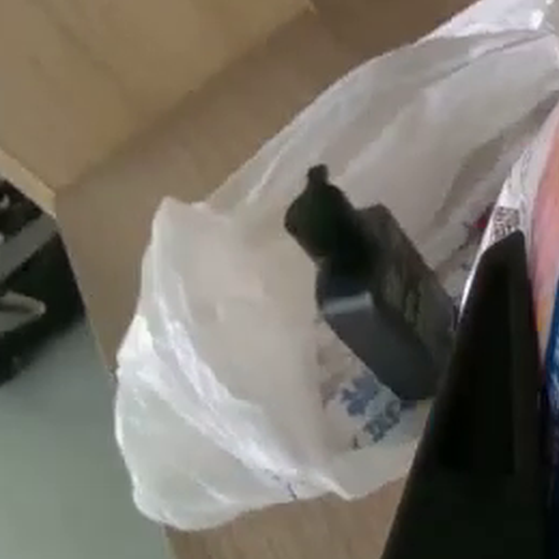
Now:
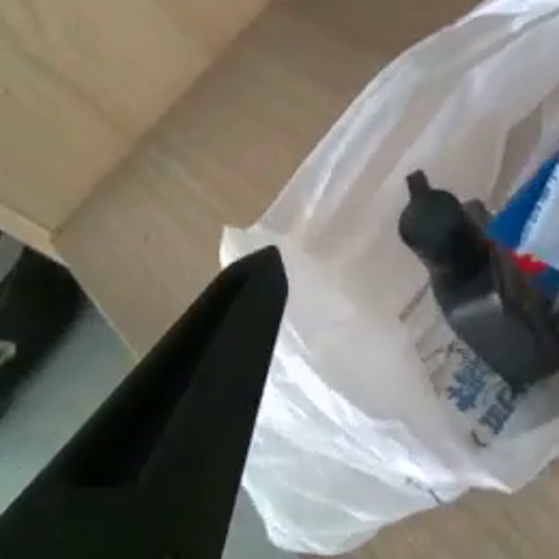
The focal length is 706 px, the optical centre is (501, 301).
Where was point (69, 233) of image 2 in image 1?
[70, 196]
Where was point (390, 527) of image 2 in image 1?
[250, 516]
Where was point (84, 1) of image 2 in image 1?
out of view
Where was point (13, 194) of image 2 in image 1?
[26, 151]
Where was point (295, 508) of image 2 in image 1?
[162, 478]
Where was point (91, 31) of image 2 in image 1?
[123, 13]
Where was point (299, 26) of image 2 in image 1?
[320, 39]
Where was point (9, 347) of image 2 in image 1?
[39, 306]
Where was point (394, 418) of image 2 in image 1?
[255, 400]
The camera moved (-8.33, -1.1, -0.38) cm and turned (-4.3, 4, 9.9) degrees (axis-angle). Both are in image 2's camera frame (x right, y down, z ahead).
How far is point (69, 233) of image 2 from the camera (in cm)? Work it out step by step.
Match in image 1: (70, 196)
Lens distortion: small
With the camera's turn undone = (70, 196) rotated by (4.3, -4, -9.9) degrees = (-23, 220)
Shift in x = -23 - 69 = -92 px
Pixels from centre = -23 - 501 = -524 px
Depth = (focal length * move right - pixels from centre * move ahead) / shift = (706 * (-8.33) - (-524) * (-0.38)) / (-92) = (-5880.98 - 199.12) / (-92) = -6080.1 / (-92) = 66.1 cm
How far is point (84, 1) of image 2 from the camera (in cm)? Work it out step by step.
Match in image 1: out of view, so can't triangulate
Depth: about 58.7 cm
